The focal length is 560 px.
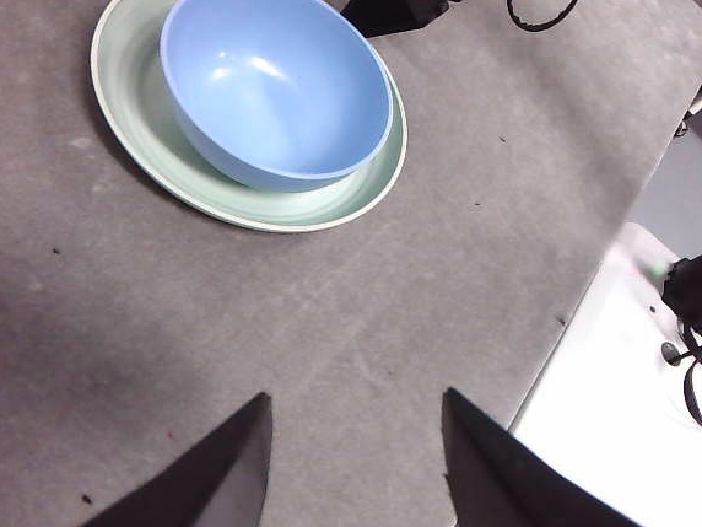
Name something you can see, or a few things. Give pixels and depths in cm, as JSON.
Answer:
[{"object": "green plate", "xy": [141, 150], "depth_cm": 31.5}, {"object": "blue bowl", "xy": [276, 84], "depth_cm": 39.3}]

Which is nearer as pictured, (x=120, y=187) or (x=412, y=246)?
(x=120, y=187)

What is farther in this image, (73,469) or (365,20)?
(365,20)

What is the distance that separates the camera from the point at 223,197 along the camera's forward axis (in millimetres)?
335

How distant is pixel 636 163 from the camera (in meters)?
0.54

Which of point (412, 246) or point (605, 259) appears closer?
point (412, 246)

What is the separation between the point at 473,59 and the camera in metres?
0.51

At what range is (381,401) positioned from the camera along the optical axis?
0.33 meters

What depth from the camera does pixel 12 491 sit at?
0.784ft

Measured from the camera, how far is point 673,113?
0.62 m

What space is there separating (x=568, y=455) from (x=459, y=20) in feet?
1.28

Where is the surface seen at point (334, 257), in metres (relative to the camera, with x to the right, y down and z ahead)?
(-0.011, -0.004, 0.358)

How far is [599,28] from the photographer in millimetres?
629

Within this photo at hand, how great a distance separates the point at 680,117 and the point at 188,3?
21.36 inches

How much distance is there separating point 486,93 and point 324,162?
0.667 ft

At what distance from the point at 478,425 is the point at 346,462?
0.22 meters

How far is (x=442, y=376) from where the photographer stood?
35.1 cm

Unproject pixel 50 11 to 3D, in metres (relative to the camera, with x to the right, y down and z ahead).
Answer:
(-0.184, -0.155, 0.349)
